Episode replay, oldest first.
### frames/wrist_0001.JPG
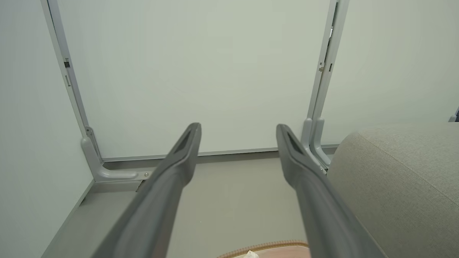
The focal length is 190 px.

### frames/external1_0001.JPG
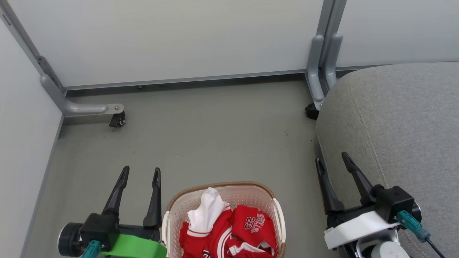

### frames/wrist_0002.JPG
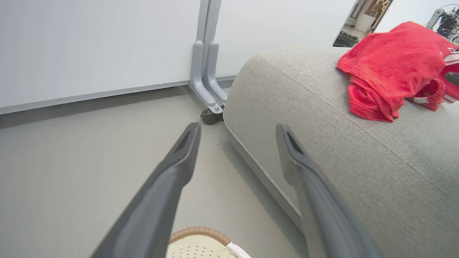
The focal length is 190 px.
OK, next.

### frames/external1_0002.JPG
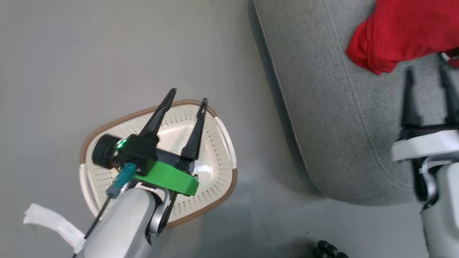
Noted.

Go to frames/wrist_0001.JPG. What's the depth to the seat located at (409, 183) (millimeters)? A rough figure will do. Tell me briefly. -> I'd say 416 mm.
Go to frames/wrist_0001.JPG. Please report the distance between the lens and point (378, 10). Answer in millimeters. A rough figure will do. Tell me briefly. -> Depth: 711 mm.
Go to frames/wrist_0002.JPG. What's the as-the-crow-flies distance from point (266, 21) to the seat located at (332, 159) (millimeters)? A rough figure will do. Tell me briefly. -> Roughly 683 mm.
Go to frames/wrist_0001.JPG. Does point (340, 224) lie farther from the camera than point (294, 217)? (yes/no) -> No
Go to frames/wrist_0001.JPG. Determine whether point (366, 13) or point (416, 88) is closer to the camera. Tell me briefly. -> Looks like point (366, 13).
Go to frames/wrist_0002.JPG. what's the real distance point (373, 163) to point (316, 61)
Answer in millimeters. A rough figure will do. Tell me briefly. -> I'd say 244 mm.
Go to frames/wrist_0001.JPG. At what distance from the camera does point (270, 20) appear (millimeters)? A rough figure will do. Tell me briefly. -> That's 678 mm.
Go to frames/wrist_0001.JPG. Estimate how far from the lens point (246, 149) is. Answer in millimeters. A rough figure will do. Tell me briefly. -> I'd say 935 mm.
